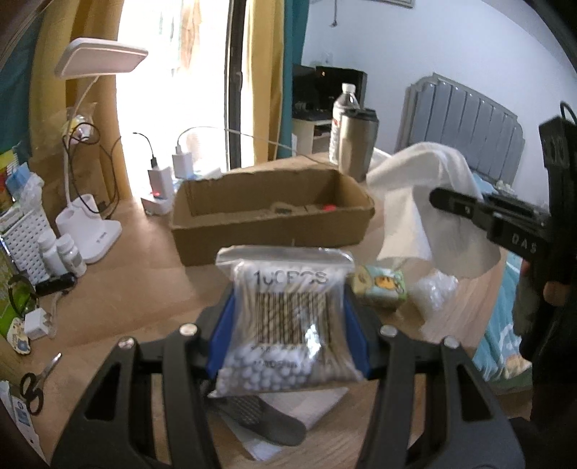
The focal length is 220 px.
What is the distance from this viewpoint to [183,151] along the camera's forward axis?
405mm

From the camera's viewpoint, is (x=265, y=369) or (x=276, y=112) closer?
(x=265, y=369)

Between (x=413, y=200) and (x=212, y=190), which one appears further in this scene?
(x=212, y=190)

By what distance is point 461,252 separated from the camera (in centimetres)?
14.5

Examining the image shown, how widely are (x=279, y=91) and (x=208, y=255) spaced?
40.63 inches

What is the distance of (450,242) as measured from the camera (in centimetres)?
15.2

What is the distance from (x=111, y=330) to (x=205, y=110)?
1.652 m

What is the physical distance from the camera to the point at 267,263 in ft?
0.392

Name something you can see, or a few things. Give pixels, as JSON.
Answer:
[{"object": "open cardboard box", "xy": [274, 217]}]

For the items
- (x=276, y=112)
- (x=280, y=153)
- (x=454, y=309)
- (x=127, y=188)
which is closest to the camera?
(x=454, y=309)

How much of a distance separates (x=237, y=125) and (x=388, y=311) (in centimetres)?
128.6

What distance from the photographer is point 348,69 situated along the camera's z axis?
1448 millimetres

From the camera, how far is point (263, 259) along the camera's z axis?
12.4cm

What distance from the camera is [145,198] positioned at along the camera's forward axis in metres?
0.349

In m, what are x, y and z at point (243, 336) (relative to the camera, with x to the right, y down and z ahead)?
(-0.020, 0.048, 0.094)

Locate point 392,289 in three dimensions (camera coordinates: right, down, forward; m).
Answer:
(0.116, 0.063, 0.219)

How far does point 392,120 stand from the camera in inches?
70.68

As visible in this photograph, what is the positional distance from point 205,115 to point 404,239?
1694mm
